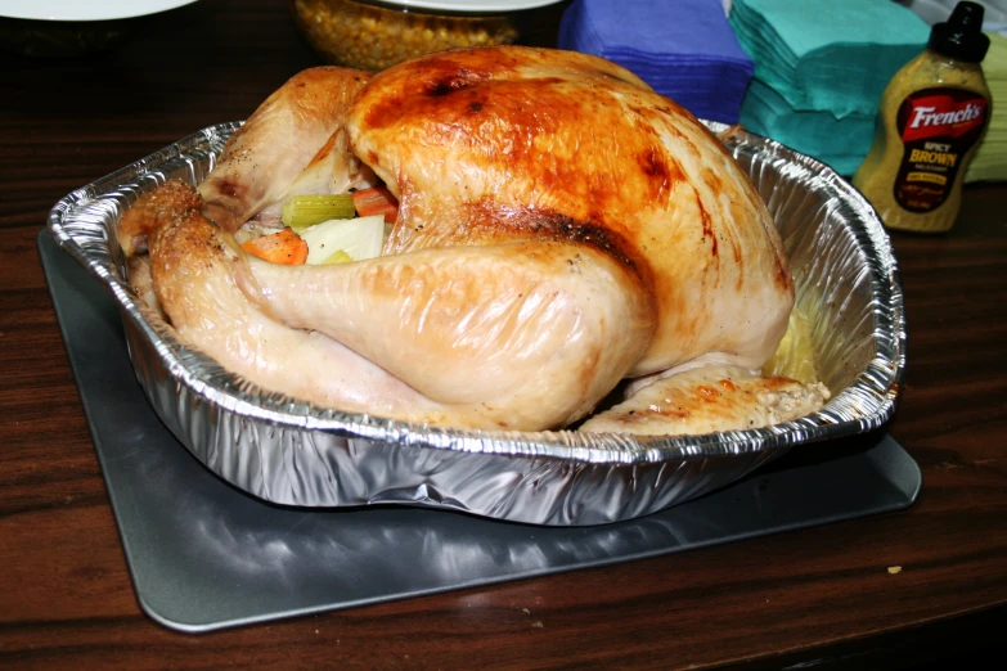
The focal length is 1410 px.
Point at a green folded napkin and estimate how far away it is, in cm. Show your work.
Position in the image: (808, 129)
Opposite edges: (742, 104), (867, 151)
Size in pixels = √((867 − 742)² + (151 − 104)²) = 134 px
Real size ≈ 10.0 cm
Depth = focal length × real size / size in pixels = 1410 × 10.0 / 134 = 105.2 cm
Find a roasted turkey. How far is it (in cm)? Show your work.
Position in the image: (479, 247)
Opposite edges: (118, 237), (782, 247)
Size in pixels = √((782 − 118)² + (247 − 237)²) = 664 px
Real size ≈ 32.9 cm
Depth = focal length × real size / size in pixels = 1410 × 32.9 / 664 = 69.9 cm
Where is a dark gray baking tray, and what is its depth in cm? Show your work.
Position in the image: (386, 546)
Opposite edges: (109, 489), (900, 508)
Size in pixels = √((900 − 109)² + (508 − 489)²) = 791 px
Real size ≈ 38.2 cm
Depth = focal length × real size / size in pixels = 1410 × 38.2 / 791 = 68.1 cm
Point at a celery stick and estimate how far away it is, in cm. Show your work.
Position in the image: (317, 210)
Opposite edges: (281, 216), (353, 203)
Size in pixels = √((353 − 281)² + (216 − 203)²) = 73 px
Real size ≈ 4.0 cm
Depth = focal length × real size / size in pixels = 1410 × 4.0 / 73 = 77.3 cm
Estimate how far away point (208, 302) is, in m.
0.667
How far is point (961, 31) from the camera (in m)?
0.917
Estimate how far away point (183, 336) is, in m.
0.667
